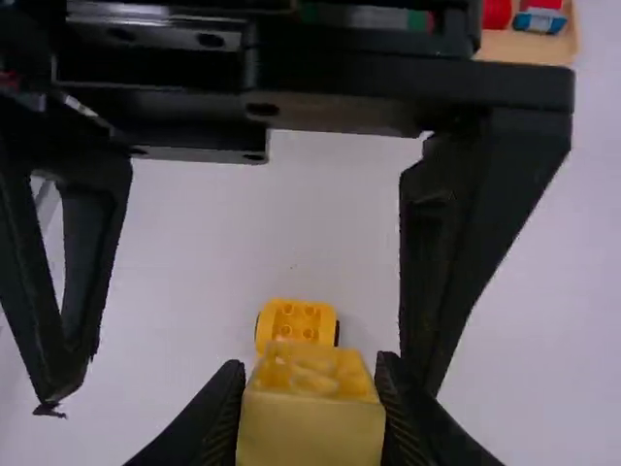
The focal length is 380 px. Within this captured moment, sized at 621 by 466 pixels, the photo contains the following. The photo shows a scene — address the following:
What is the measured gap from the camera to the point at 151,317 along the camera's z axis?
0.303m

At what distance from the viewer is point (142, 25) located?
0.078 metres

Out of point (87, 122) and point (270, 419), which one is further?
point (87, 122)

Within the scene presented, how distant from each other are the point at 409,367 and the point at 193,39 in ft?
0.326

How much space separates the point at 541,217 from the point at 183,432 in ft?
1.152

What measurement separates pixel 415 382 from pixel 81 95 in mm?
106

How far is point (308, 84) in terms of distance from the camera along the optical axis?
7.6 cm

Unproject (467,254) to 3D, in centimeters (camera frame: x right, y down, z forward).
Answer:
(3.5, 0.4, 8.6)

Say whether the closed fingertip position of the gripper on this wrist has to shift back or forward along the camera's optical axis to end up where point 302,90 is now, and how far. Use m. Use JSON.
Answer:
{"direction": "back", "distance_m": 0.019}

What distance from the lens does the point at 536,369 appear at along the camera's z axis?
0.923 ft

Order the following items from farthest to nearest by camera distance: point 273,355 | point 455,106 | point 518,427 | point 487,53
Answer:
point 487,53 → point 518,427 → point 273,355 → point 455,106

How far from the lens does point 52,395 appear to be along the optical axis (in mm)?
96

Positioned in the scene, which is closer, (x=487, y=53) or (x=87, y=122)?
(x=87, y=122)

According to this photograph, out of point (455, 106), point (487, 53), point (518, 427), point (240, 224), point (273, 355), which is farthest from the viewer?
point (487, 53)

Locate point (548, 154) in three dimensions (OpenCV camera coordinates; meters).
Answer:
(0.049, -0.017, 0.078)

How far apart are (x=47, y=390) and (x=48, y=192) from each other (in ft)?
1.024

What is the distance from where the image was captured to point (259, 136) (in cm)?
12.1

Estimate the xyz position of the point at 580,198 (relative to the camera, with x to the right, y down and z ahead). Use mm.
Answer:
(239, -35, 335)

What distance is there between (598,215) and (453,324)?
32.3cm

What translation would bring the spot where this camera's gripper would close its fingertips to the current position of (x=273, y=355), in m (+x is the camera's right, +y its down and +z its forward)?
(-0.011, -0.003, 0.007)

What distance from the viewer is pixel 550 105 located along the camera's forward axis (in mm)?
77

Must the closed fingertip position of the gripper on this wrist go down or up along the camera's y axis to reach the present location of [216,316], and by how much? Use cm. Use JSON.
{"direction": "down", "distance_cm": 2.7}

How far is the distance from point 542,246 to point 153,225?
1.099ft

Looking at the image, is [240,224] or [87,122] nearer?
[87,122]

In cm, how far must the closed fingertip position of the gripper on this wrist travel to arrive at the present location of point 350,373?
0.9

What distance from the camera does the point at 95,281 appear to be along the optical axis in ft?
0.375

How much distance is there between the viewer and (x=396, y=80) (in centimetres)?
7.6
